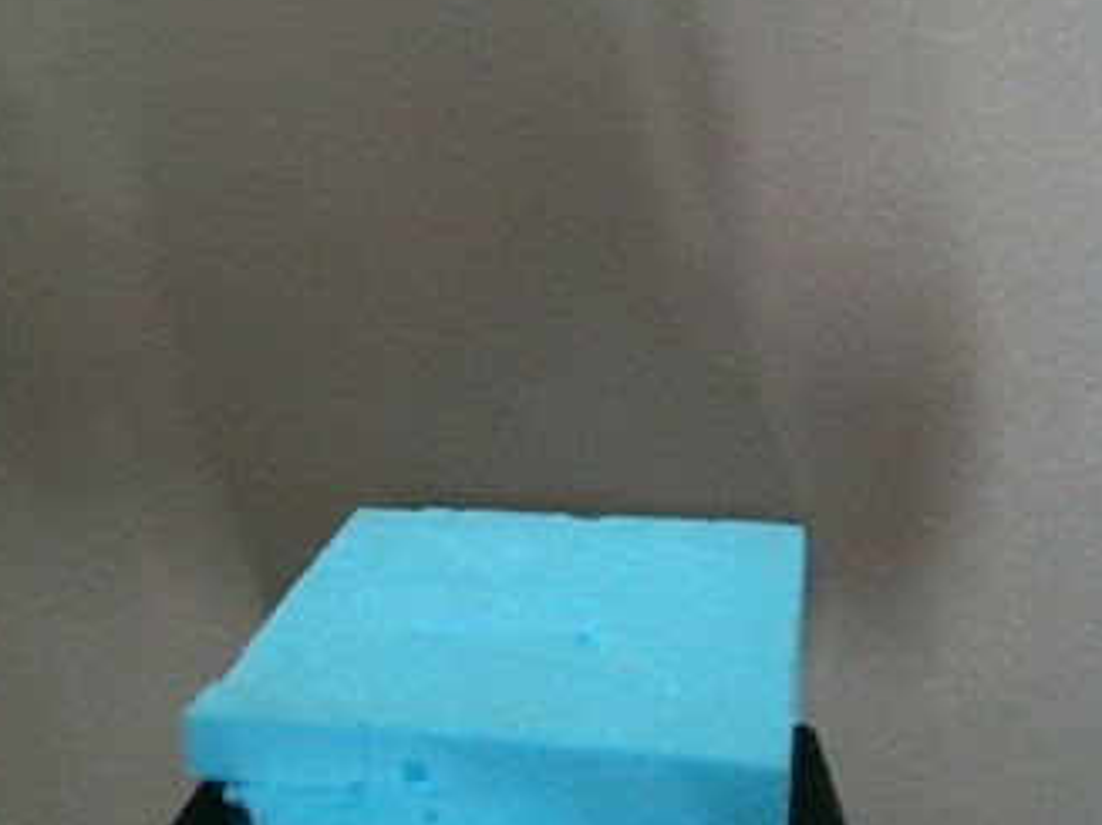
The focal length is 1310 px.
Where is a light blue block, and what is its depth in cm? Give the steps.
Location: (513, 809)
Opposite edges: (251, 821), (786, 821)
Size in pixels = 786 - 251 = 535 px
Physical size: about 5.2 cm
Depth = focal length * physical size / size in pixels = 1310 * 5.2 / 535 = 12.7 cm
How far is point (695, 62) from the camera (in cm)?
16.4
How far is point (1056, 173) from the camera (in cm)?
15.8
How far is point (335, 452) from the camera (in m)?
0.186
